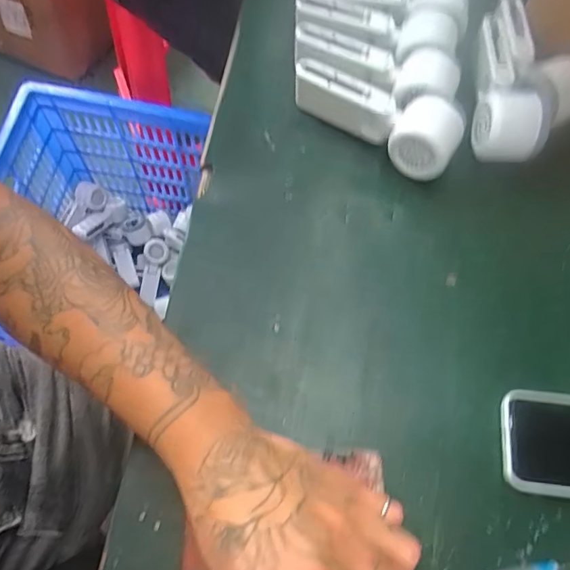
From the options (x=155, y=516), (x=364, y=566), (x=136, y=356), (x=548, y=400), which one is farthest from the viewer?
(x=548, y=400)

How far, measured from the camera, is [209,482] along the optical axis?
0.813 ft

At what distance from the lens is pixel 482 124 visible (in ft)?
1.476

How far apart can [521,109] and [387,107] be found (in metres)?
0.122

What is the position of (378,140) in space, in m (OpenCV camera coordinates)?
(0.093, -0.140, 0.470)

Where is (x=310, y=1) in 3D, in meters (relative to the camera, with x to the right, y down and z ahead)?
(0.026, -0.288, 0.501)

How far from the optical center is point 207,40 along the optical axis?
76.6 centimetres

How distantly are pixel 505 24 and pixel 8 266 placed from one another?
1.793 feet

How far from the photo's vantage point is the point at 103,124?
962 mm

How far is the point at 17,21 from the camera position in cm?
135.4

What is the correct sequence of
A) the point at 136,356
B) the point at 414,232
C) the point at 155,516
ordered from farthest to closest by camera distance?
the point at 414,232 → the point at 155,516 → the point at 136,356

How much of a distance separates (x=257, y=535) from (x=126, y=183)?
3.425ft

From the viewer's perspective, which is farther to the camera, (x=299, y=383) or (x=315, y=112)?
(x=315, y=112)

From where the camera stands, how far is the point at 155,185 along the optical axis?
1.126 metres

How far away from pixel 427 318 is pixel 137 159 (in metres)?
0.832

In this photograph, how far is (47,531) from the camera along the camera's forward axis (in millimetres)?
406

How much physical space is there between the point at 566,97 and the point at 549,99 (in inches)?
2.13

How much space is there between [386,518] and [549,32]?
1.832 ft

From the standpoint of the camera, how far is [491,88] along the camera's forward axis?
1.461 ft

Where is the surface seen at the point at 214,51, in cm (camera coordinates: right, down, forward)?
(-11.0, -36.4, 76.8)

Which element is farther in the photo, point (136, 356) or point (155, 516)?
point (155, 516)

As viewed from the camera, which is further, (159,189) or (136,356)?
(159,189)

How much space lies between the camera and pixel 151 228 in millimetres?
1156
